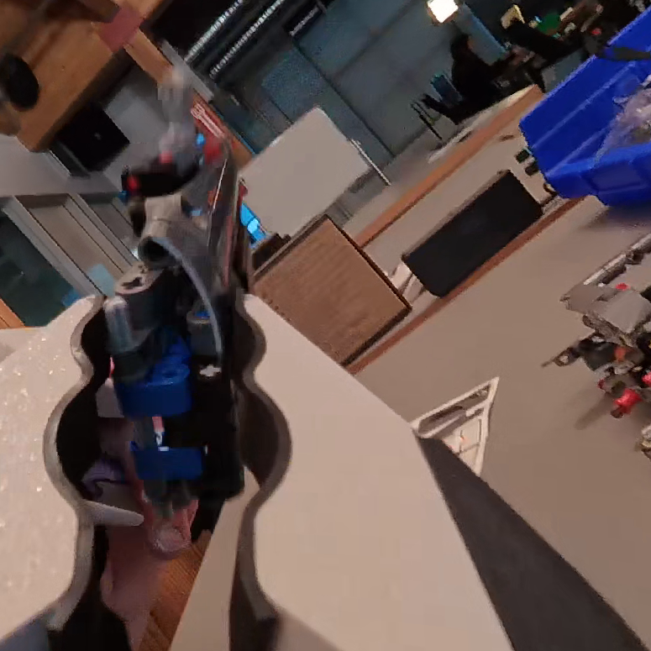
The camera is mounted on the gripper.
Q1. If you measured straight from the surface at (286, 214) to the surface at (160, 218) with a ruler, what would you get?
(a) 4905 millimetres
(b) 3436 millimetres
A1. a

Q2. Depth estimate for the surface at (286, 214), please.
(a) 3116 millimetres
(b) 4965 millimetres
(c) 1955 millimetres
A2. b

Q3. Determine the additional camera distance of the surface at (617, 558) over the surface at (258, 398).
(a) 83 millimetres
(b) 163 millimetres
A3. b

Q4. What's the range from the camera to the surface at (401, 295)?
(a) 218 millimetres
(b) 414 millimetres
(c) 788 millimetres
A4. c

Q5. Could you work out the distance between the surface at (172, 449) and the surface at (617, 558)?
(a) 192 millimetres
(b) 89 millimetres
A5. a

